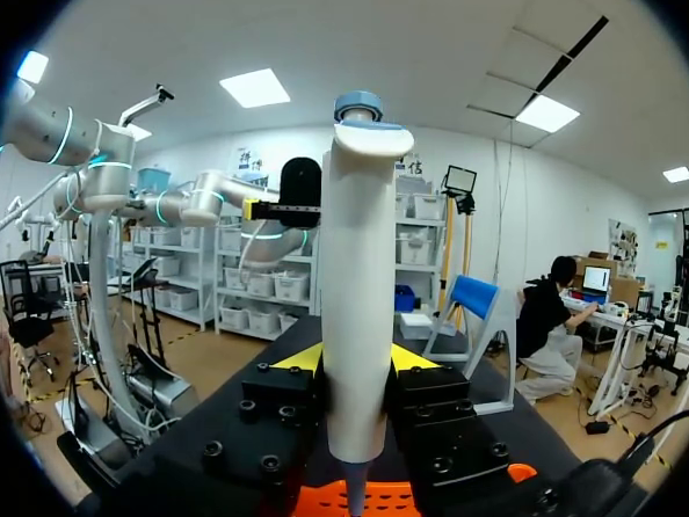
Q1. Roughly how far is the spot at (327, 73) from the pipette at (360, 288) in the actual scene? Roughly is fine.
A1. 93 in.

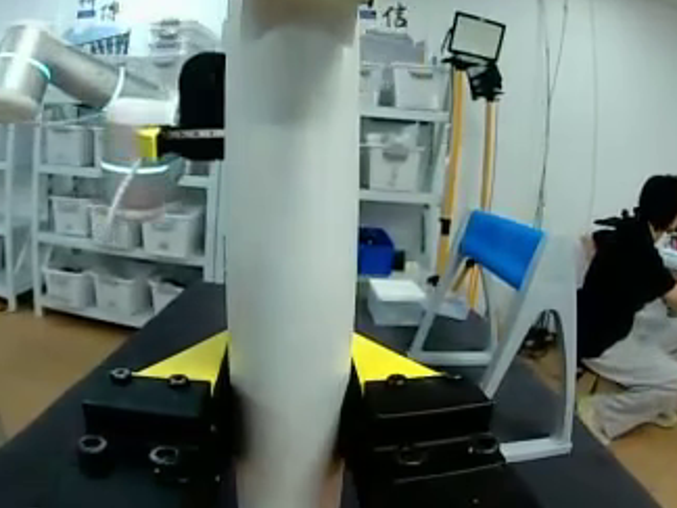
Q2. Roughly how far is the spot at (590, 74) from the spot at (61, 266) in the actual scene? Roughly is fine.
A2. 153 in.

